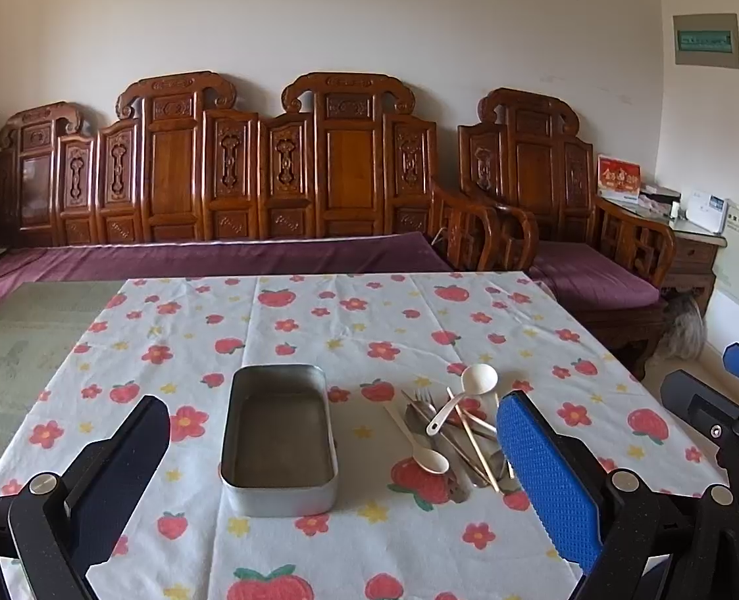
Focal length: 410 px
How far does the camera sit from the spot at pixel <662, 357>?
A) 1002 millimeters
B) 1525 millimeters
B
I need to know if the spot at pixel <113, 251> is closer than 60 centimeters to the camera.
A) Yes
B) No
B
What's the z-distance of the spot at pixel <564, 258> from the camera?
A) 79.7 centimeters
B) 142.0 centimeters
B
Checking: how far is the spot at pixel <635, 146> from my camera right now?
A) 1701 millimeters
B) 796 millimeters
A
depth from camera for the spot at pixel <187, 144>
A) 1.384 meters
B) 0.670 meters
A
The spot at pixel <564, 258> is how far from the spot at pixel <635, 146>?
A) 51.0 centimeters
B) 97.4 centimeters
B
